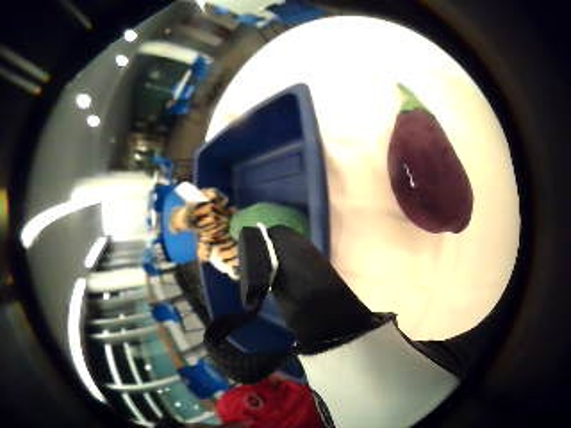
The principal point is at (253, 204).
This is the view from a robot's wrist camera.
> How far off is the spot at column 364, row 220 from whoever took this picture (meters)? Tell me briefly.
About 0.156 m from the camera.
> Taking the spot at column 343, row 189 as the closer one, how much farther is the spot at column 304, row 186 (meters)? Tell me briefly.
Estimated 0.036 m.
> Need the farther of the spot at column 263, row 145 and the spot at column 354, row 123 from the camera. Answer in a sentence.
The spot at column 263, row 145, it's more distant.
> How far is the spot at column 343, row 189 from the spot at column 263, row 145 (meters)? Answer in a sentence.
It comes to 0.160 m.
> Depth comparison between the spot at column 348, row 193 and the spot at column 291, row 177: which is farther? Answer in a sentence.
The spot at column 291, row 177 is the more distant one.
